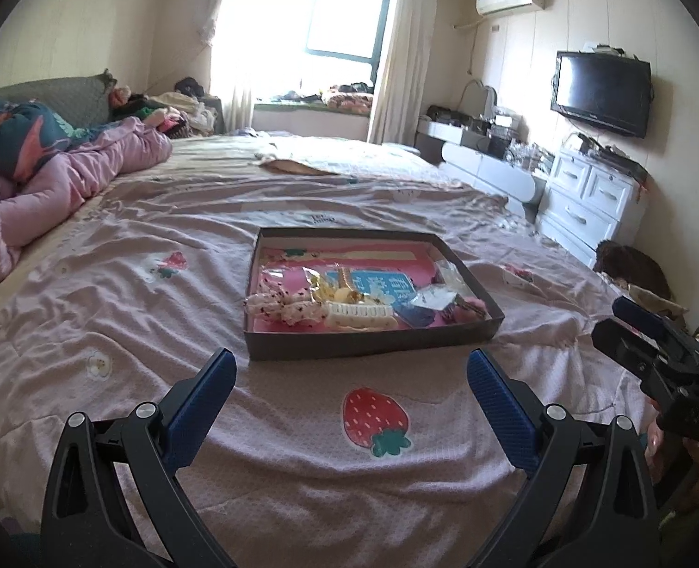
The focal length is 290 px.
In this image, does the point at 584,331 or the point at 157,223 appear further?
the point at 157,223

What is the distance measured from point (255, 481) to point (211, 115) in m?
2.645

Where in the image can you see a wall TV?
(603, 93)

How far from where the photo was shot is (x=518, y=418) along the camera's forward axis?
6.6 centimetres

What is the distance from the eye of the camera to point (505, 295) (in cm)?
41.5

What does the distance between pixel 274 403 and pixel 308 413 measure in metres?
0.031

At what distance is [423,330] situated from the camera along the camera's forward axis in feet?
0.928

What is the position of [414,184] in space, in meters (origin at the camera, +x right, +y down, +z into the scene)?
(0.206, -0.316, 0.852)

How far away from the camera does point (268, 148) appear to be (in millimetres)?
1209

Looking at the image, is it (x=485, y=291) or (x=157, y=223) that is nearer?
(x=485, y=291)

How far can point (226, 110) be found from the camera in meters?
2.161

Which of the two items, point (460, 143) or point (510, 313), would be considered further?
point (460, 143)

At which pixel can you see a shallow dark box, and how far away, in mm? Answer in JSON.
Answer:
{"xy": [374, 342], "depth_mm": 276}

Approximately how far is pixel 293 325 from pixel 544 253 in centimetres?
60.8

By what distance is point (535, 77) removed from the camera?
1430mm

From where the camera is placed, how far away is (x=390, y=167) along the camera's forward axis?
112.0 centimetres

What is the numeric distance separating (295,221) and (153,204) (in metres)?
0.355

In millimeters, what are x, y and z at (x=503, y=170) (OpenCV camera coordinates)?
(1013, -736, 1576)

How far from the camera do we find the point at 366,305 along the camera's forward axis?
320 mm
